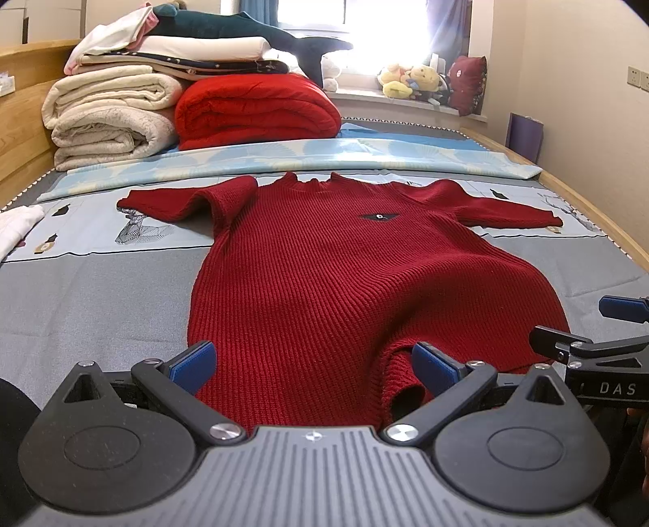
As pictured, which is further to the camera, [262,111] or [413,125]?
[413,125]

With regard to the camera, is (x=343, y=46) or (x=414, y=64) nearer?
(x=343, y=46)

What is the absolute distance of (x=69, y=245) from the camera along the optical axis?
46.0 cm

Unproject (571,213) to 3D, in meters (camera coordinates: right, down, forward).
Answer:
(0.824, -0.189, 0.708)

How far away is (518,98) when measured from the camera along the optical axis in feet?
4.100

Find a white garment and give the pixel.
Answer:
(16, 226)

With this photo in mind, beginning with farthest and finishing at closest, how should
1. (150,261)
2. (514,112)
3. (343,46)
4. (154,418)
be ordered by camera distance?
(514,112) > (343,46) > (150,261) > (154,418)

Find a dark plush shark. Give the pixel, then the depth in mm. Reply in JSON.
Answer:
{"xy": [243, 30], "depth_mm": 858}

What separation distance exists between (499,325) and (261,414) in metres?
0.292

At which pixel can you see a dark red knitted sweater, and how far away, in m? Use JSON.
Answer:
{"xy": [345, 276], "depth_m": 0.394}

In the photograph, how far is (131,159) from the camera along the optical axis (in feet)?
2.775

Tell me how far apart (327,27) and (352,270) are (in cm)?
225.3

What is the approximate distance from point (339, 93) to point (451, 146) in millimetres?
622

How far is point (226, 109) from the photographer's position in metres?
0.849

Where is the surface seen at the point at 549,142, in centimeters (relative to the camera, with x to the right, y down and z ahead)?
(120.8, -67.2, 111.8)

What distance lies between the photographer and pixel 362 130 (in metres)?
1.159

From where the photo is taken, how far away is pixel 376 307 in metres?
0.310

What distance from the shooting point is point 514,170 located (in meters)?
0.935

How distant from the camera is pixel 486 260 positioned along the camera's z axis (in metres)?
0.366

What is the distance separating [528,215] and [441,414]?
2.525ft

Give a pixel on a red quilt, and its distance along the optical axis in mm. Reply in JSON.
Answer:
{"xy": [255, 111], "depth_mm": 874}
